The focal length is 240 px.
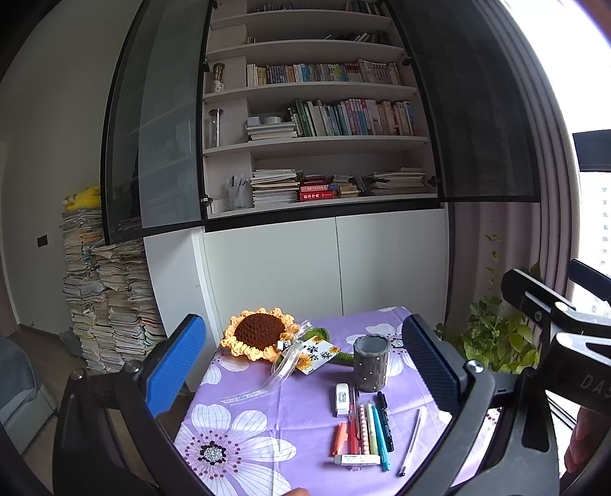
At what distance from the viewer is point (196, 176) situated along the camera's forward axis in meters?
0.80

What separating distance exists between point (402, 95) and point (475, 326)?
3.525 ft

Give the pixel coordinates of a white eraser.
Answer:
(356, 459)

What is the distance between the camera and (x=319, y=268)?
2.967ft

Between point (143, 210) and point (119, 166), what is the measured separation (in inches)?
5.32

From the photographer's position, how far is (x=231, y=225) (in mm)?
871

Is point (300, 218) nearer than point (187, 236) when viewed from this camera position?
No

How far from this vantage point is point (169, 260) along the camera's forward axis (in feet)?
2.57

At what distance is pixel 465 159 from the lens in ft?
2.37

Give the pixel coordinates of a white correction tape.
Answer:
[341,398]

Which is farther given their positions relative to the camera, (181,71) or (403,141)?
(403,141)

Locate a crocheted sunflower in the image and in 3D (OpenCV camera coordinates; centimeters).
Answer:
(261, 334), at (-10.9, 20.5, 53.3)

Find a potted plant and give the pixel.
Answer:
(497, 335)

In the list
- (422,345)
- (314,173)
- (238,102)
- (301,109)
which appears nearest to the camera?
(422,345)

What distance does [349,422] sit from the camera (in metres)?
0.31

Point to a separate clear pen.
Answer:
(412, 442)

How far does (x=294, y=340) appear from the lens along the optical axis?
51.6cm

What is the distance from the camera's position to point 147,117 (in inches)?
17.75

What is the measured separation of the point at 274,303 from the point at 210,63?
45.51 inches

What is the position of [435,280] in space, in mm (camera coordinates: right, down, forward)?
(597, 142, 962)

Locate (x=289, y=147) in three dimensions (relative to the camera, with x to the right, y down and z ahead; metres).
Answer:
(-0.071, -0.432, 0.922)

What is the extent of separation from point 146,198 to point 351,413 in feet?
2.14

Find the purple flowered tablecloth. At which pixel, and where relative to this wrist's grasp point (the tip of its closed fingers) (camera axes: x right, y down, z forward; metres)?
(267,416), offset (-0.069, 0.262, 0.206)
